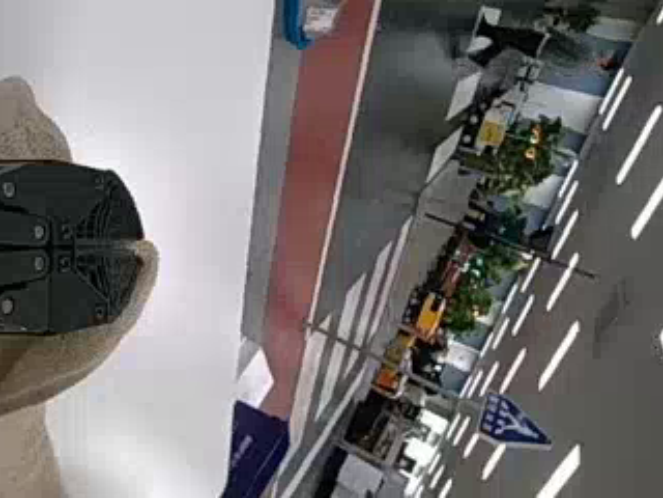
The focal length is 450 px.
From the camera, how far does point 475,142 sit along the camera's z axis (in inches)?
336.66

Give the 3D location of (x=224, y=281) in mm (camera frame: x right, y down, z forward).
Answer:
(-147, 44, 608)

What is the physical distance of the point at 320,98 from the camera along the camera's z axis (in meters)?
2.618

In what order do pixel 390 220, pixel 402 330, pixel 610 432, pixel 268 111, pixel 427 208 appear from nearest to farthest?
pixel 268 111
pixel 610 432
pixel 390 220
pixel 427 208
pixel 402 330

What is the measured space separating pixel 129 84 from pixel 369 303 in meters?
5.992

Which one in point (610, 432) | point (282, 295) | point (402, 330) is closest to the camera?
point (282, 295)

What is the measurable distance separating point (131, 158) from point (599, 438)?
5206 millimetres

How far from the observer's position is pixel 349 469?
28.005 feet

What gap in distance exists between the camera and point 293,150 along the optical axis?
2.554 metres

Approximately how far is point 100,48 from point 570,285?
8584 mm

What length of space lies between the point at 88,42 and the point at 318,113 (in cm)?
244.5

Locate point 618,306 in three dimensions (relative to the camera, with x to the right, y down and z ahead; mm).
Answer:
(3259, 651, 5368)

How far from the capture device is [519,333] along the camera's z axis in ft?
33.842

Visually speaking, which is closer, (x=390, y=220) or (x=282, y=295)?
(x=282, y=295)

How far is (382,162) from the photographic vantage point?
428.8cm

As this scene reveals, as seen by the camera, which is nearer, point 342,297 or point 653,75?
point 342,297

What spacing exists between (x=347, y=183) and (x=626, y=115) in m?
8.165

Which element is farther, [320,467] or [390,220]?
[320,467]

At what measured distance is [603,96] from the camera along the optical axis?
11.834m

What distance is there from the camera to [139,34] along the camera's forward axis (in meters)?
0.343

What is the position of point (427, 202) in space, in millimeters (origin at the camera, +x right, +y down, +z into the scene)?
(1506, -739, 7246)

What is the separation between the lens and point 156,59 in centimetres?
36.7

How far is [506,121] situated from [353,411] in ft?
20.259
